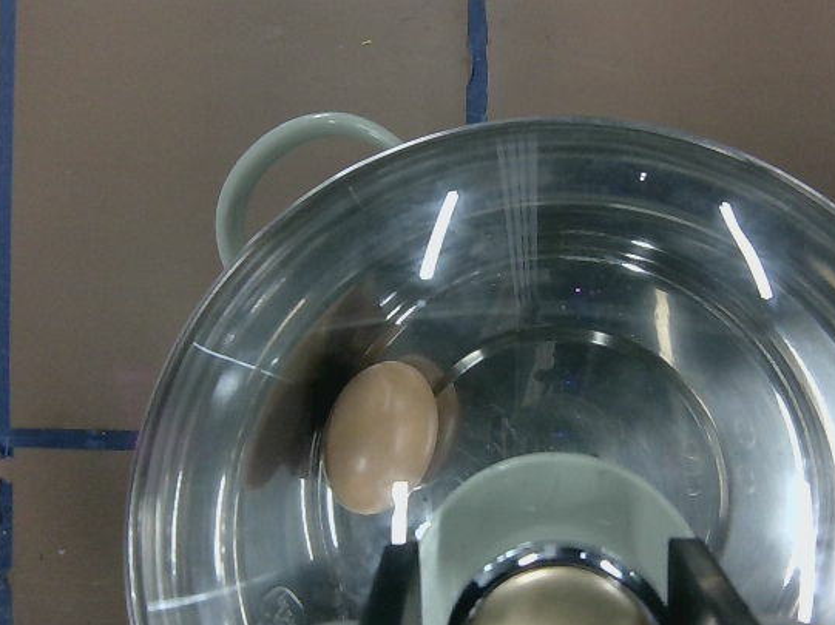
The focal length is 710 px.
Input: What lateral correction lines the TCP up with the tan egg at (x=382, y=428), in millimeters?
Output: Best guess: 51 mm to the left.
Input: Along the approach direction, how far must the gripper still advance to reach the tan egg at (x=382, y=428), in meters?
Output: About 0.103 m along the axis.
